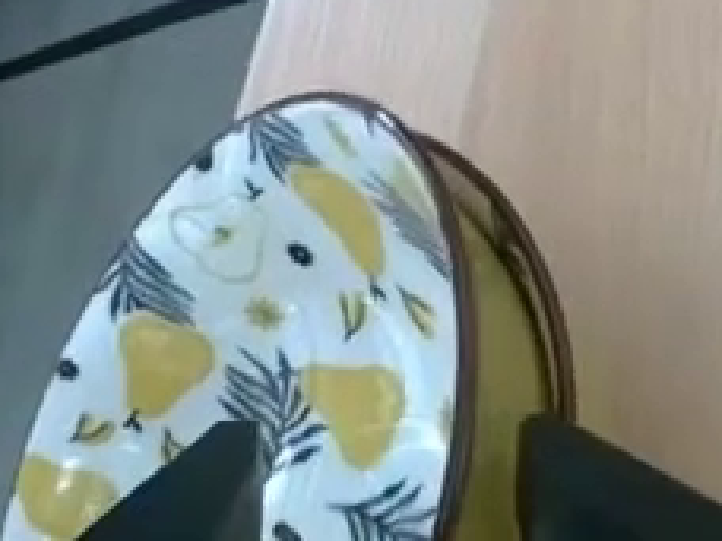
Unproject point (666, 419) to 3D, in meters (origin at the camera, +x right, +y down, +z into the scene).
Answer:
(0.054, 0.026, 0.184)

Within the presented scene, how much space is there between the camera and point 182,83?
80.11 inches

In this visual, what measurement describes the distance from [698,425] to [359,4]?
165mm

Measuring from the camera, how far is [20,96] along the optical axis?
103.06 inches

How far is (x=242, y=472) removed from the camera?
0.292 feet

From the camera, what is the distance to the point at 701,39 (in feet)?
0.69

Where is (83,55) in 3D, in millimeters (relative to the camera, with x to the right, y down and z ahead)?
(-667, -515, 2434)

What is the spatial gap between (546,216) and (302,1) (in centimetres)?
13.3

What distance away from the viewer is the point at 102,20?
2.45 metres

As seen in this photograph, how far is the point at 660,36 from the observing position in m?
0.22

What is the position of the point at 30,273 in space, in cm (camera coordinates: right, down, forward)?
(-73.1, 0.7, 222.1)

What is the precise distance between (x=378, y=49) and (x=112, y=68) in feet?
6.96

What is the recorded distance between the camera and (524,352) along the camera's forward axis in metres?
0.13

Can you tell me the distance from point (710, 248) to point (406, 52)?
111 millimetres

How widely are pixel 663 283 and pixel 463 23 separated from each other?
9.6 centimetres

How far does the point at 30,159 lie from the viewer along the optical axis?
2430mm

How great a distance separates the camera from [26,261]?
88.71 inches
